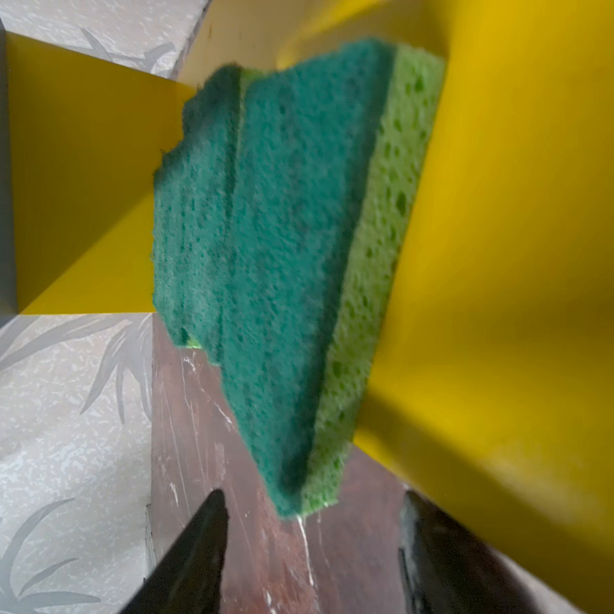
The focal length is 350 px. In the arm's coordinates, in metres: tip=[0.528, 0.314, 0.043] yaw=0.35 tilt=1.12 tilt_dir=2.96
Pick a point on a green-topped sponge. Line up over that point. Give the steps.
Green-topped sponge: pixel (285, 190)
Spot straight below the gripper: (303, 506)
Error right in the image: about 0.003 m
Error up in the image: about 0.079 m
Image right, in the arm's axes = (cos(yaw), sin(yaw)) = (cos(0.35), sin(0.35)) = (0.939, 0.343)
Image up, in the arm's axes = (-sin(yaw), cos(yaw)) = (-0.343, 0.939)
Move = error right * image right + error up * image up = 0.003 * (0.939, 0.343) + 0.079 * (-0.343, 0.939) = (-0.024, 0.075) m
Target = tip + move = (0.528, 0.314) + (-0.024, 0.075) = (0.504, 0.389) m
Length of the move = sqrt((-0.024)^2 + 0.075^2) = 0.079 m
Lined up already (within 0.02 m)? 0.079 >= 0.02, so no
